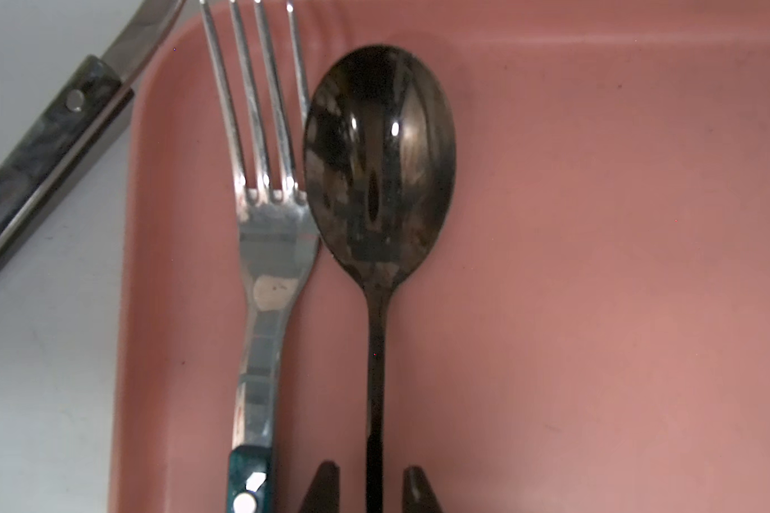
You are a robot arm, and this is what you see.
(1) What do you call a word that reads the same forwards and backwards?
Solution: A palindrome
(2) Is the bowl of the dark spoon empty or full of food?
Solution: Empty
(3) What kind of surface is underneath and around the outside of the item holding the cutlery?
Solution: It is a plain, light grey or whitish surface.
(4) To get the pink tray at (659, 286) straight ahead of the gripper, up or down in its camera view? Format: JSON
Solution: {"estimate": "up"}
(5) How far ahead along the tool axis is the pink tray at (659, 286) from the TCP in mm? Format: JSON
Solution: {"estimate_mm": 23}
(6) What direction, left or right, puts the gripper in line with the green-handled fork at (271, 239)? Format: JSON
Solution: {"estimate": "left"}
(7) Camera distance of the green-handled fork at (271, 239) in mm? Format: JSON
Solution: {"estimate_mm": 104}
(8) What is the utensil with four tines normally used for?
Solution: Picking up and eating food
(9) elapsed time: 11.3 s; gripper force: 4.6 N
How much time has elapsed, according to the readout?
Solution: 11.3 s
